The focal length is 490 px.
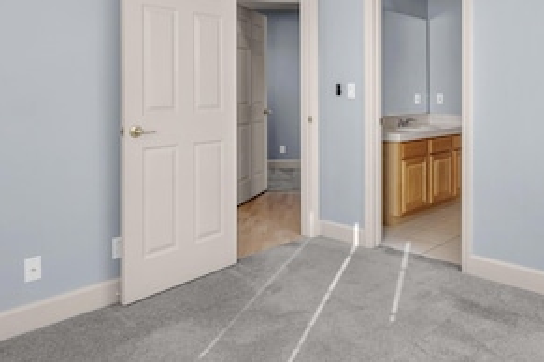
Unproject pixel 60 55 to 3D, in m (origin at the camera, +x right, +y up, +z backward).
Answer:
(-1.10, 0.69, -2.72)

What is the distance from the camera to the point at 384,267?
3.43m

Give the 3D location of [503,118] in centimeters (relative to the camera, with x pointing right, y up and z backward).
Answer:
(147, 39, -292)

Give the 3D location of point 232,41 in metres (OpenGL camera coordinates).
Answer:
(-0.25, 0.96, -3.30)

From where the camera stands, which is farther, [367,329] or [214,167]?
[214,167]

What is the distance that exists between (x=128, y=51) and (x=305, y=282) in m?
1.76

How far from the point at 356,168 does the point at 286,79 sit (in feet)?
10.0

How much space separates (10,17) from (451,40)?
164 inches

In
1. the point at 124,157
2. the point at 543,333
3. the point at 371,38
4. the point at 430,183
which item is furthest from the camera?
the point at 430,183

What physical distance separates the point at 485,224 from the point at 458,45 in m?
2.62

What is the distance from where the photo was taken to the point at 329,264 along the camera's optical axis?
3.55m

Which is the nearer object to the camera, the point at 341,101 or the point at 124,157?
the point at 124,157

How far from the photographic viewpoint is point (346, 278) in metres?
3.26

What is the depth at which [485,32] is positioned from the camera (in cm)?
291

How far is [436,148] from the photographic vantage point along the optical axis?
15.1 ft

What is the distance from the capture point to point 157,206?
122 inches

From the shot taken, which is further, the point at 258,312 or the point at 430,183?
the point at 430,183

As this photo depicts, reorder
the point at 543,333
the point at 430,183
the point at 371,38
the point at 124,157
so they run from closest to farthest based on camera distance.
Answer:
the point at 543,333
the point at 124,157
the point at 371,38
the point at 430,183

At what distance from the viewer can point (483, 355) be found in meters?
2.28

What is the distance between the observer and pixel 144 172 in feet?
9.91

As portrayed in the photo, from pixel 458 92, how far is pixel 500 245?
251cm

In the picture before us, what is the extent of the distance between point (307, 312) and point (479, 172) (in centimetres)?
140

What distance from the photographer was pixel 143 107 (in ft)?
9.68
